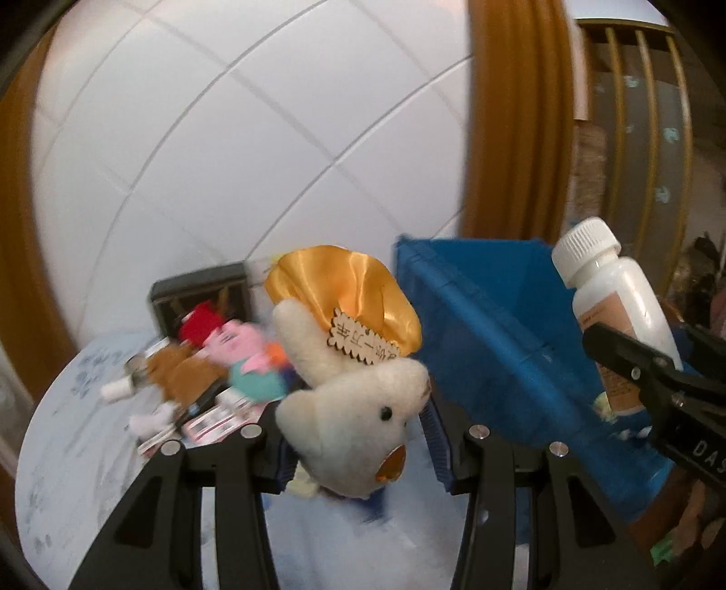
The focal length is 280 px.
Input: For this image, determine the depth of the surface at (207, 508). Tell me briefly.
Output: 31 cm.
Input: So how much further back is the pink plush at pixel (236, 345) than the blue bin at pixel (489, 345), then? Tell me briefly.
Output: My estimate is 21 cm.
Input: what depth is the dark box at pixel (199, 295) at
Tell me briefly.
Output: Its depth is about 61 cm.
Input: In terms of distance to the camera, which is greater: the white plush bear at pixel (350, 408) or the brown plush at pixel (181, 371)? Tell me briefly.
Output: The brown plush, it's more distant.
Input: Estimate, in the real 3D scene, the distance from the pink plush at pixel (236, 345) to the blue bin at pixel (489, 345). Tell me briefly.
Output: Estimated: 43 cm.
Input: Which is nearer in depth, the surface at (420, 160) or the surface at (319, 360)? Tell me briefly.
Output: the surface at (319, 360)
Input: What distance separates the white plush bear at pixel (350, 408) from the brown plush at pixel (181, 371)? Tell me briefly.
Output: Estimated: 54 cm.
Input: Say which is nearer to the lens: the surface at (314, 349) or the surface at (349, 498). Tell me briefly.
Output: The surface at (314, 349) is closer to the camera.
